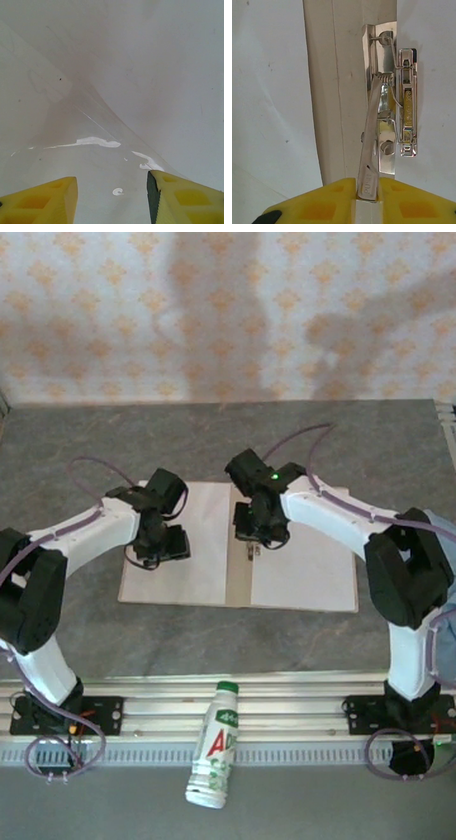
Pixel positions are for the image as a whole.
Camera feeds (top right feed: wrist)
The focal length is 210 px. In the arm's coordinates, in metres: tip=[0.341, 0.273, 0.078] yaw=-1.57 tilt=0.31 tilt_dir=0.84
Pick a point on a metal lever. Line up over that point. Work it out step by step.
Metal lever: pixel (370, 131)
Going straight down, the gripper lands at: (367, 187)
Error right in the picture ≈ -0.003 m
Error up in the picture ≈ 0.019 m
Picture right, in the arm's axes = (cos(yaw), sin(yaw)) = (cos(-1.57), sin(-1.57)) = (0.001, -1.000)
Picture up, in the arm's axes = (-sin(yaw), cos(yaw)) = (1.000, 0.001)
Move = error right · picture right + error up · picture up = -0.003 · (0.001, -1.000) + 0.019 · (1.000, 0.001) = (0.019, 0.003) m
Goal = tip + move = (0.341, 0.273) + (0.019, 0.003) = (0.360, 0.276) m
Length of the move = √(0.019² + 0.003²) = 0.019 m
Lined up before the move (within 0.02 m)? 0.019 < 0.02, so yes
